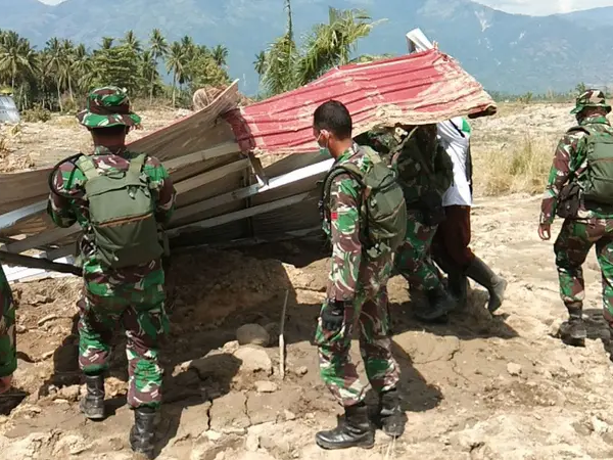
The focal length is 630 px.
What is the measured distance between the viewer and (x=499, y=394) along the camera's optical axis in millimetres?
3982

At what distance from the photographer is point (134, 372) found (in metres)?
3.40

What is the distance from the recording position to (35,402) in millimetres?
3854

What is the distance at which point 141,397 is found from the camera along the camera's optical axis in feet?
10.9

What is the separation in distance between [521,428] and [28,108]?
55.8 metres

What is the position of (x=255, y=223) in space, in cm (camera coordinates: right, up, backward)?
(-49, 6, -602)

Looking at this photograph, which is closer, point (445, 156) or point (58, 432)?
point (58, 432)

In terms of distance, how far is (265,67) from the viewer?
41.1 feet

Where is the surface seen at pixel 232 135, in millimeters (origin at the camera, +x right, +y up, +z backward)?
(-488, 623, -4121)

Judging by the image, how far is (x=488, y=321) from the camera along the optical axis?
511 cm

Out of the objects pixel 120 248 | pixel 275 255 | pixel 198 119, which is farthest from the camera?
pixel 275 255

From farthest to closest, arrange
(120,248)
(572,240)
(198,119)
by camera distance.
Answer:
(572,240) → (198,119) → (120,248)

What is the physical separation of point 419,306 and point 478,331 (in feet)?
1.65

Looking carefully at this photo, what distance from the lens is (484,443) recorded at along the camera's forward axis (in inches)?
134

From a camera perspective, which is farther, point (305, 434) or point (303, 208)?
point (303, 208)

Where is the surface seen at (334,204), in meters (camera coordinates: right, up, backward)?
(0.14, 0.12, -3.06)

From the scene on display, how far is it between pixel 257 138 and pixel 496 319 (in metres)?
2.55

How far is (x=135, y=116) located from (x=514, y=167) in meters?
8.65

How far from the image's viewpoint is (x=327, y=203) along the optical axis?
3.12 metres

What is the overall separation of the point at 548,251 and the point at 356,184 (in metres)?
4.72

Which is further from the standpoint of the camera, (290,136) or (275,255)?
(275,255)

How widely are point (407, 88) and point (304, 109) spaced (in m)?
0.74

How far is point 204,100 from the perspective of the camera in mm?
4279
